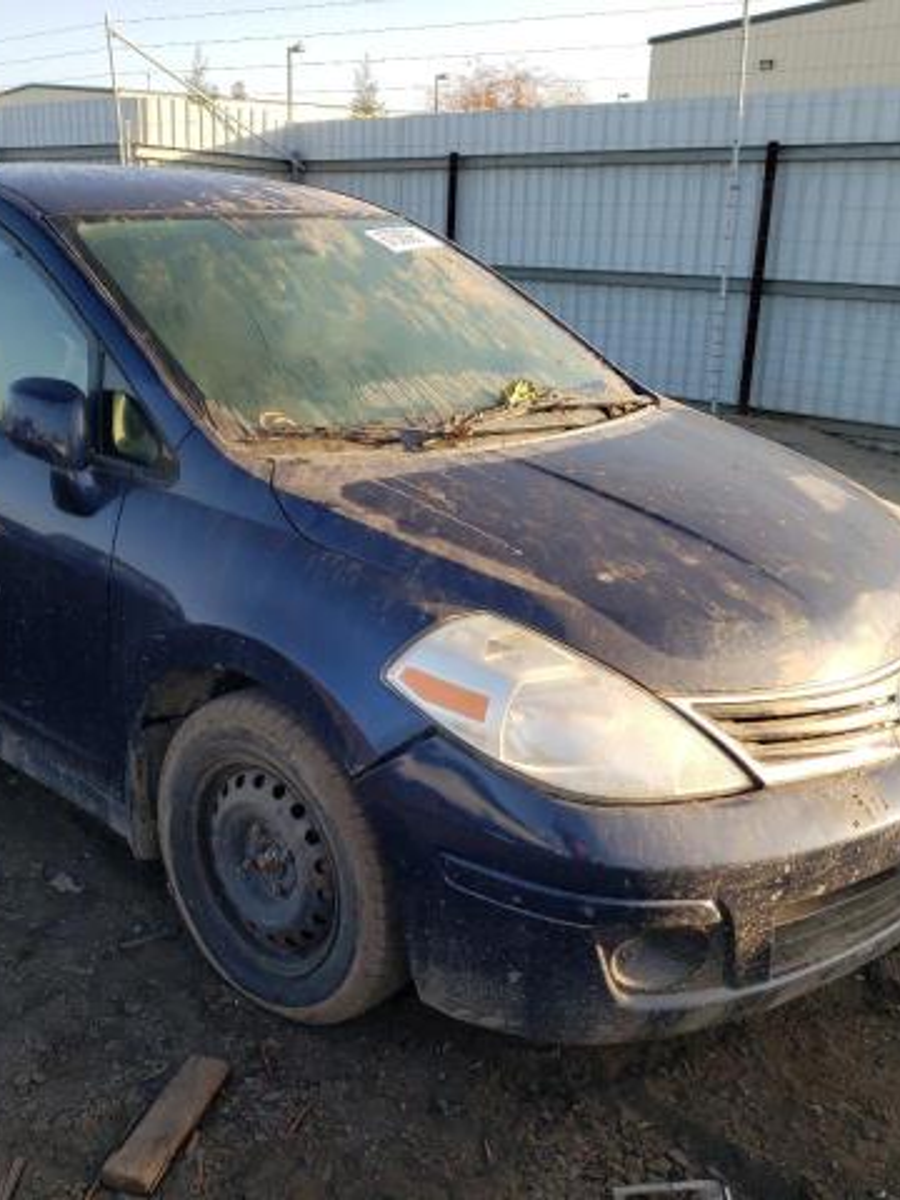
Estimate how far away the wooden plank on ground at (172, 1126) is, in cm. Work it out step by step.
Endpoints: (218, 1058), (120, 1190)
Physical size ≈ 31.8 cm
Apparent size = sqrt((218 - 120)^2 + (1190 - 1058)^2) = 164 px
Focal length ≈ 1230 px
Distance from the camera = focal length * physical size / apparent size = 1230 * 31.8 / 164 = 238.5 cm
